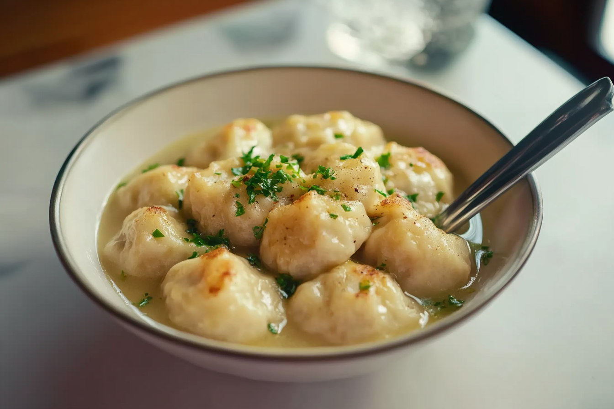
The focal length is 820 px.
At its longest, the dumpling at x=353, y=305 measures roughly 0.04 m.
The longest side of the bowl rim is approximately 0.15 m.
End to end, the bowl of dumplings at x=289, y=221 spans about 0.18 m.
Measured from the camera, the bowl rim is 0.24 m away.
